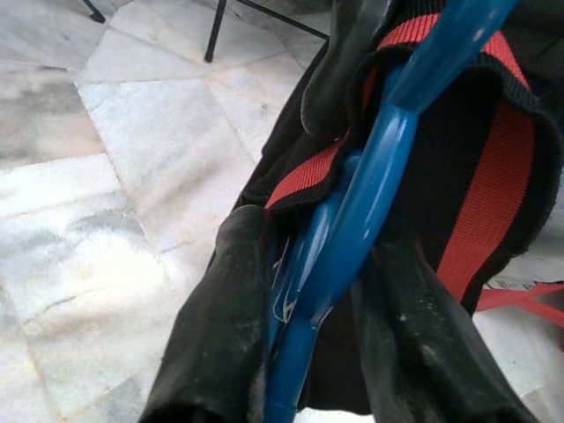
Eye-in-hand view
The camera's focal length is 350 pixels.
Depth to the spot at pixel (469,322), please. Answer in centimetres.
Around 6.3 centimetres.
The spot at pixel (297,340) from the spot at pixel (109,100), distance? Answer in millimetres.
About 997 millimetres.
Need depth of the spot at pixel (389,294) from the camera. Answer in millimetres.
Approximately 62 millimetres.
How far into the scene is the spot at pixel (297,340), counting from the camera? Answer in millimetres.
The spot at pixel (297,340) sits about 83 millimetres away.
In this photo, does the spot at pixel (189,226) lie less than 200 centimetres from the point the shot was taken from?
yep
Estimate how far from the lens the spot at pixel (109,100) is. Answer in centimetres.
It's about 90.6 centimetres away.
